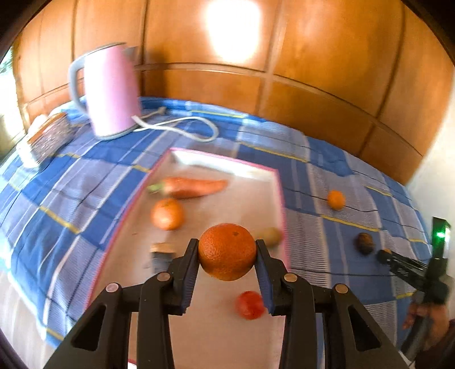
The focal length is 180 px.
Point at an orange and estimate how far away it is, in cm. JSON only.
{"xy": [226, 251], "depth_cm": 9.6}
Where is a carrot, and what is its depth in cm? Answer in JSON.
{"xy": [177, 187], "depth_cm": 22.3}
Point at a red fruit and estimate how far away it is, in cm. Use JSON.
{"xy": [250, 308], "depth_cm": 13.8}
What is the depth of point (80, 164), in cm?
27.3
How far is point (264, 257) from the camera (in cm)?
9.4
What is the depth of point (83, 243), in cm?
16.7
